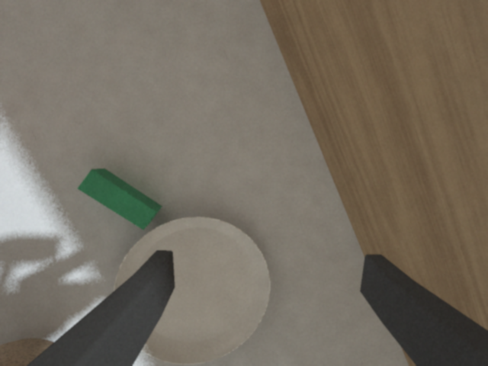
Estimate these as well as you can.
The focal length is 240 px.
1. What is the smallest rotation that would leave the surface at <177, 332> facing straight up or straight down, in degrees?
0
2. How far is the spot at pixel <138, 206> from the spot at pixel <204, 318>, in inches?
8
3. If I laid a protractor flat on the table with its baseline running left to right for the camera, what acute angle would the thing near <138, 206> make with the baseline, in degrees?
36
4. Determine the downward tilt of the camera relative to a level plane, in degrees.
80
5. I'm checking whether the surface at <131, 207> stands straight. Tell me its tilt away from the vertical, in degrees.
90
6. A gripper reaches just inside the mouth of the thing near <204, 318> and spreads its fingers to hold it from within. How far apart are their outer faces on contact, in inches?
9
